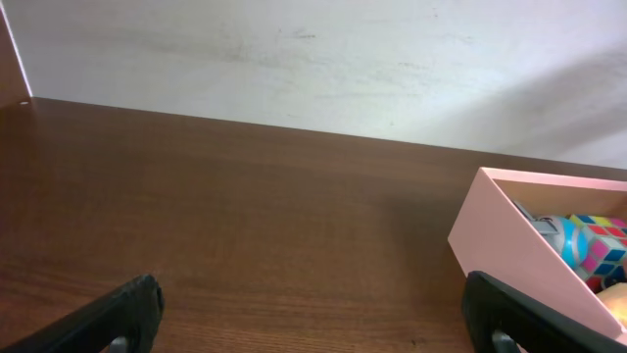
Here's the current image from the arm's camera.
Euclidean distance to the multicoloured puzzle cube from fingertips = 36.9 cm.
